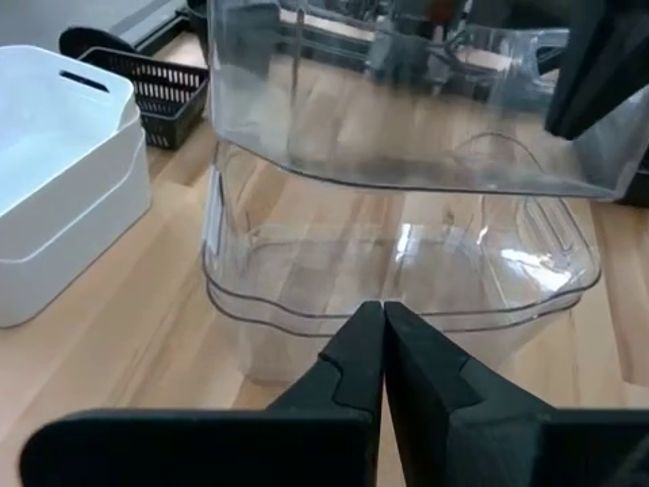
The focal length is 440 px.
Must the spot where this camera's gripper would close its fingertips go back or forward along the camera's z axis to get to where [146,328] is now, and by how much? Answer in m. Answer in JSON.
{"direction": "forward", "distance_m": 0.263}

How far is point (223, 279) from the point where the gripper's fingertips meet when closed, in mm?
321

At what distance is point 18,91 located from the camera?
16.68 inches

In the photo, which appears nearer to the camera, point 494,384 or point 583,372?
point 494,384

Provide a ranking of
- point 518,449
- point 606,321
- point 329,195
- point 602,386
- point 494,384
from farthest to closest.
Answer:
point 329,195 > point 606,321 > point 602,386 > point 494,384 > point 518,449

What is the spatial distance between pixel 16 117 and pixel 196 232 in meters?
0.201

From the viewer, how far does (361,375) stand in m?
0.067

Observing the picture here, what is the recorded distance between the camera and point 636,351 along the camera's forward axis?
38.9cm

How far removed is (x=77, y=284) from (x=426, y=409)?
1.312 ft

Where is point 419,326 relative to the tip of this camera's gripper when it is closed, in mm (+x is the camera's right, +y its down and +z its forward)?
(3, -3, -22)

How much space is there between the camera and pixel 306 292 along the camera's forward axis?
0.405 meters

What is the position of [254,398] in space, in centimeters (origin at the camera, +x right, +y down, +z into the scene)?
(-5.3, 11.9, 33.9)

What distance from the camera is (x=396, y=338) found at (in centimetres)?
8.3

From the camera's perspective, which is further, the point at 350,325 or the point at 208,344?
the point at 208,344

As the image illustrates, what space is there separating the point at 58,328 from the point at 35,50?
0.816 feet

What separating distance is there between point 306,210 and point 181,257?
0.138 meters

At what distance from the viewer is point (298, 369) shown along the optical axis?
0.356 m

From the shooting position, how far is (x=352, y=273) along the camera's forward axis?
42.3 centimetres

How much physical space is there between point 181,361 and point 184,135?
296 mm

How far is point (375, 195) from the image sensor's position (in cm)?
50.3

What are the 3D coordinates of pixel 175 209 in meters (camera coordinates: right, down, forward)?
(-0.155, -0.036, 0.465)

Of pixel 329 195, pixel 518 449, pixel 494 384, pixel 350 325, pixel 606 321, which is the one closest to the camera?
pixel 518 449

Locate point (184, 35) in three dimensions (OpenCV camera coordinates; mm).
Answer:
(-223, -332, 712)

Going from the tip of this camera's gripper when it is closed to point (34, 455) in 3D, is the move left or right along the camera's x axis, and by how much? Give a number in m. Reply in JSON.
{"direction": "left", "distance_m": 0.039}

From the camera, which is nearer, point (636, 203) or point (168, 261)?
point (168, 261)

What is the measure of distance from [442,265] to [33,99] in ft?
1.408

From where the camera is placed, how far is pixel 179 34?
714 millimetres
